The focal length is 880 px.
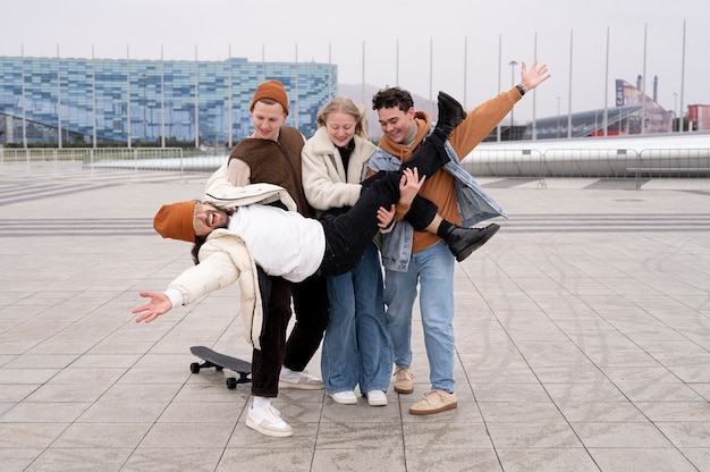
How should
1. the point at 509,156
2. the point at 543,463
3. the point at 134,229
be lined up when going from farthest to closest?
the point at 509,156 > the point at 134,229 > the point at 543,463

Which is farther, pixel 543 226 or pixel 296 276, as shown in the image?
pixel 543 226

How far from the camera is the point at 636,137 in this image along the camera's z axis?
26.8m

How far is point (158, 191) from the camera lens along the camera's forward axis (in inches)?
830

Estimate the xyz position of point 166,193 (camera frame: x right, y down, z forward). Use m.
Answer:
(-4.33, -0.97, 20.17)

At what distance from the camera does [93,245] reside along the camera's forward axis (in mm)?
10484

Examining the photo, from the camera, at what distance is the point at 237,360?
5055mm

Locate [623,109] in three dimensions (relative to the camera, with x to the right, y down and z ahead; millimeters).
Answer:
(13973, -6588, 45875)

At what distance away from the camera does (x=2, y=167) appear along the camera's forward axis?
29062mm

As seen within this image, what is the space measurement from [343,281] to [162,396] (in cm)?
115

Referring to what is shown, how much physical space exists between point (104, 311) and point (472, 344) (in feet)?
9.38

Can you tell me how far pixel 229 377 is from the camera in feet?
16.0

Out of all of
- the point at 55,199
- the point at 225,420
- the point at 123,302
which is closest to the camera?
the point at 225,420

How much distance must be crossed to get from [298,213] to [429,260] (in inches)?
27.8

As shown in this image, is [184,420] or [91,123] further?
[91,123]

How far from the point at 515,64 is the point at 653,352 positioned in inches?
1592

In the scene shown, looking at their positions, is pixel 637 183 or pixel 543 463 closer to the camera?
pixel 543 463

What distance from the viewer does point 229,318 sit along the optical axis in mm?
6426

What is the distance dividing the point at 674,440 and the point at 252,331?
1.90 m

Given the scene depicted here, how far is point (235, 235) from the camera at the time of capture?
3.77 m

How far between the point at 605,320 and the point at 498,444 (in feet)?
8.85

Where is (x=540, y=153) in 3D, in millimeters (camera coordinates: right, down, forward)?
(5314, -2356, 25234)

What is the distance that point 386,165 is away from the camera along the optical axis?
418 cm
